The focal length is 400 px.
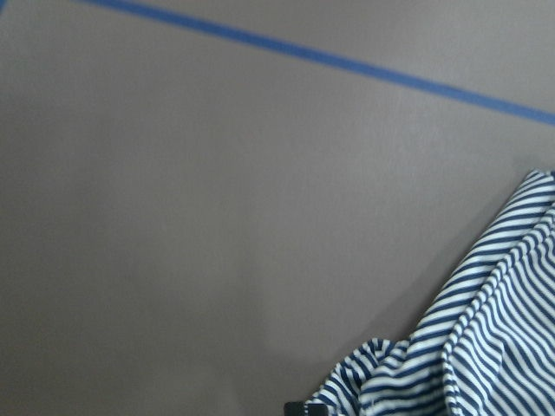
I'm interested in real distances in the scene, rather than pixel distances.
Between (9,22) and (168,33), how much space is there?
0.097m

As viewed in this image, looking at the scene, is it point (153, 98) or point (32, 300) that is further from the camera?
point (153, 98)

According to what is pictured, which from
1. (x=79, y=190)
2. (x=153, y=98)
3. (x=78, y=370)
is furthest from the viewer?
(x=153, y=98)

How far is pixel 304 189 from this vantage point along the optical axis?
0.800ft

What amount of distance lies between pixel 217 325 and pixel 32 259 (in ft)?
0.339

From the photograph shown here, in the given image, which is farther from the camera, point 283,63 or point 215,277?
point 283,63

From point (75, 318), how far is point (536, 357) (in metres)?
0.253

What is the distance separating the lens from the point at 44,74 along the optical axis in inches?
9.57

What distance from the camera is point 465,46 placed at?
11.46 inches

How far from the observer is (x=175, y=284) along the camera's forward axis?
0.715 feet

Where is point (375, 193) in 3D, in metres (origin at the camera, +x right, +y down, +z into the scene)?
(0.060, -0.010, 0.250)

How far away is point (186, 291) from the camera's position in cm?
21.8

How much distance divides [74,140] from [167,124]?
54 mm

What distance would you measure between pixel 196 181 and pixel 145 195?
3.0 centimetres

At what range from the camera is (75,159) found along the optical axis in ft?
0.757

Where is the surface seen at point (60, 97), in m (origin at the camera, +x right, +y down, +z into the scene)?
(-0.130, -0.068, 0.241)

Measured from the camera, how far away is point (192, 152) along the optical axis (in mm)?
241

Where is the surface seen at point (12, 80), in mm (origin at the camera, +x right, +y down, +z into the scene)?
(-158, -78, 239)

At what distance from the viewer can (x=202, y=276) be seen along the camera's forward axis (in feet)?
0.725

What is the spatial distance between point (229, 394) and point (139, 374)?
1.83 inches

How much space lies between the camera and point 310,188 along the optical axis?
0.245 meters

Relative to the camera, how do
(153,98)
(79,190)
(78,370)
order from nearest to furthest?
(78,370) → (79,190) → (153,98)

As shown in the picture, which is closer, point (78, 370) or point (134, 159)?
point (78, 370)
